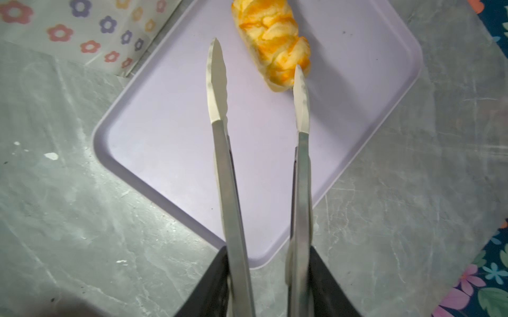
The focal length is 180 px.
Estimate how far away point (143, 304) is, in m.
0.249
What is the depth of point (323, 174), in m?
0.260
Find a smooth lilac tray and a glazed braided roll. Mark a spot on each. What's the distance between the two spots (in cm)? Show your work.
Smooth lilac tray: pixel (152, 138), depth ~ 22.1 cm
Glazed braided roll: pixel (265, 22), depth ~ 18.5 cm
Gap in the image plane ~ 17.8 cm
Depth gap = 22.1 - 18.5 = 3.6 cm
Straight-line distance = sqrt(gap in the image plane**2 + depth gap**2) = sqrt(17.8**2 + 3.6**2) = 18.2 cm
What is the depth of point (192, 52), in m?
0.215
